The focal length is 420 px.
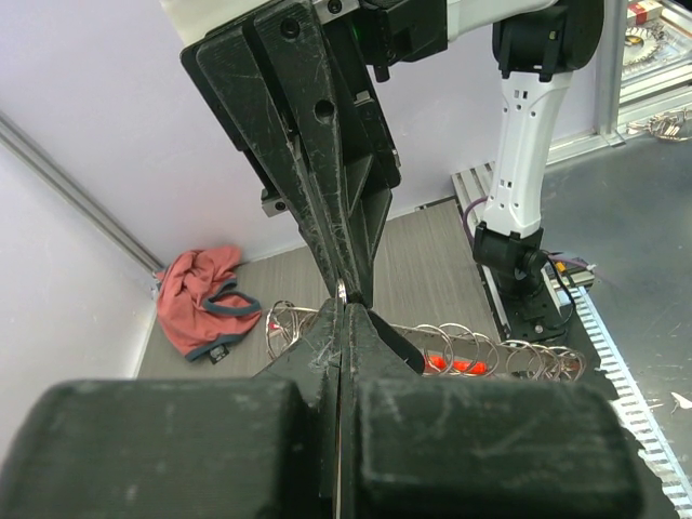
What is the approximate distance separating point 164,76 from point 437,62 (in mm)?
458

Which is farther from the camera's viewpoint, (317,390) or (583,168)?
(583,168)

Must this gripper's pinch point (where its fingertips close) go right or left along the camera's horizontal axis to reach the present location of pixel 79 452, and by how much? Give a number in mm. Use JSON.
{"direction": "left", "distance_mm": 17}

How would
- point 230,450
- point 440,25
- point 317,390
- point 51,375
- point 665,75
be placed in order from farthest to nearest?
point 665,75
point 51,375
point 440,25
point 317,390
point 230,450

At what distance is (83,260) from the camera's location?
0.85 m

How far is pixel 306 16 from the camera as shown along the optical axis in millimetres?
157

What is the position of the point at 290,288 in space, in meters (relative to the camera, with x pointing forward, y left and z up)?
(0.853, 0.112, -0.054)

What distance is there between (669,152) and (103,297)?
3.591 ft

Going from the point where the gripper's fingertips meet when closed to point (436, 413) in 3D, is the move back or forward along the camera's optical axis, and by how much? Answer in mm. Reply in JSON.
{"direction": "back", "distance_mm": 117}

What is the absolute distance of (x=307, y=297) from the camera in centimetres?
81.7

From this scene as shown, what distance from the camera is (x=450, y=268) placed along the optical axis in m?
0.73

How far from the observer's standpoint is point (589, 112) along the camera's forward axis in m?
0.78

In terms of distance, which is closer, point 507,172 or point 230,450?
point 230,450

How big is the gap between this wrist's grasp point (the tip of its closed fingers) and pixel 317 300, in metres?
0.66

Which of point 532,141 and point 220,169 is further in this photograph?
point 220,169

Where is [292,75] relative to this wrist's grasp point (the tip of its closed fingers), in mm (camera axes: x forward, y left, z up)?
(15, 19, 90)

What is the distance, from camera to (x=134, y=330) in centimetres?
92.1

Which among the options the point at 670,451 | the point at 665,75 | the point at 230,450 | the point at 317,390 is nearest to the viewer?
the point at 230,450

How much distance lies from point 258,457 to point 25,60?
2.900 feet

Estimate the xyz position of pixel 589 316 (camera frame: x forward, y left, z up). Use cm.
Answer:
(59.0, -34.2, -7.7)

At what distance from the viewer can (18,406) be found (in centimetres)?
65.7

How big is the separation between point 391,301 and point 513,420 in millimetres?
711

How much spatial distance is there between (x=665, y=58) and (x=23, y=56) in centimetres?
117.4

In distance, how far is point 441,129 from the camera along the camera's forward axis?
802 mm

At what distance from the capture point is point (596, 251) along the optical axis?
2.136 feet

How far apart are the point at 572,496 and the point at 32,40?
87.8 centimetres

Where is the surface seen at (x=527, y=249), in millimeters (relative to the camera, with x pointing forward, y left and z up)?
(547, -235, 16)
